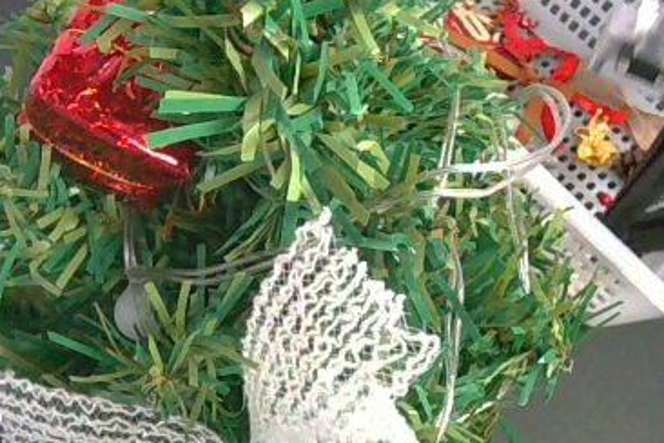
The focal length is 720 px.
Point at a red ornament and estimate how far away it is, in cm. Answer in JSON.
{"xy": [95, 118], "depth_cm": 14.0}
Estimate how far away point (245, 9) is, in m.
0.101
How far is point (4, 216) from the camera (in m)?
0.154
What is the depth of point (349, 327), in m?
0.111
